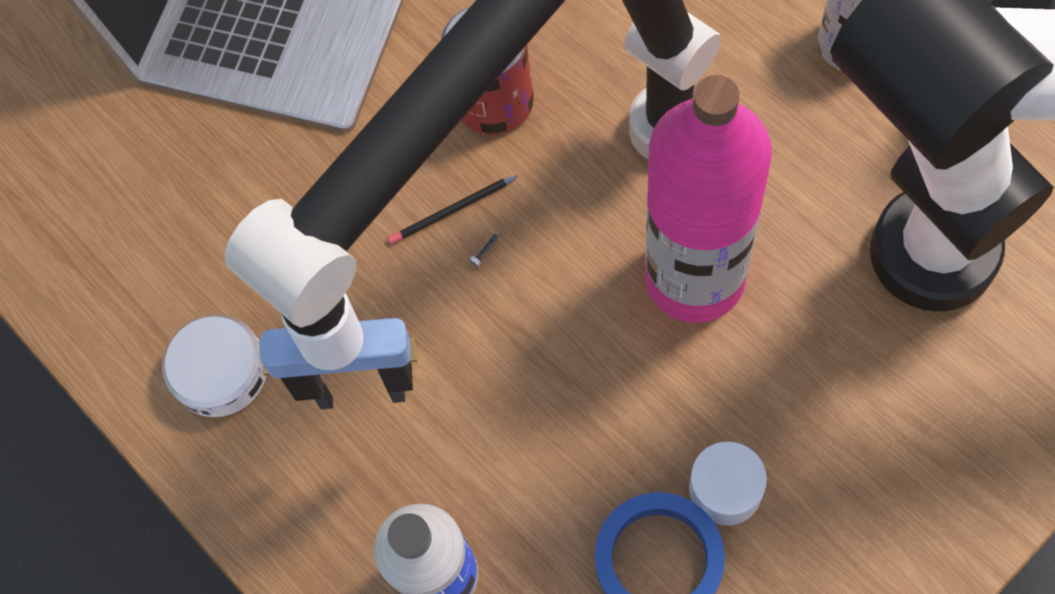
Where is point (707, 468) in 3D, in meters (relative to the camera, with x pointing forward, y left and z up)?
(1.074, -0.144, -0.137)

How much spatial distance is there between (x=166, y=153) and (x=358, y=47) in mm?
206

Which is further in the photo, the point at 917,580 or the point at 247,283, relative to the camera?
the point at 917,580

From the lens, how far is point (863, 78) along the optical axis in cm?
75.7

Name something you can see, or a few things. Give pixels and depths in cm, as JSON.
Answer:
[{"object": "bolt", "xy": [482, 252], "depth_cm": 119.4}]

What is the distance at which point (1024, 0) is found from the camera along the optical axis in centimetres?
104.4

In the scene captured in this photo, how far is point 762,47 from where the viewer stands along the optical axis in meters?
1.261

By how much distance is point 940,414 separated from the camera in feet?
3.669

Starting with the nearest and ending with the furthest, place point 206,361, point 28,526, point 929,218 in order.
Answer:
point 929,218, point 206,361, point 28,526

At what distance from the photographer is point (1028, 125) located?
1211 millimetres

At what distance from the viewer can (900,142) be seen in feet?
3.983

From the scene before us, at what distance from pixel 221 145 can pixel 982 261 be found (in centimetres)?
69.1

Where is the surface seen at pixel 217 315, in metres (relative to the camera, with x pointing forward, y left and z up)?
(1.161, 0.268, -0.016)

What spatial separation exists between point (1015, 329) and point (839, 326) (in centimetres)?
14.7

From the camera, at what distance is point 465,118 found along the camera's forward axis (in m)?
1.231

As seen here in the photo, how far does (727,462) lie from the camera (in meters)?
1.075

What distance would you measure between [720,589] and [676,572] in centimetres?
3.7

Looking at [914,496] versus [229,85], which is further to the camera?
[229,85]
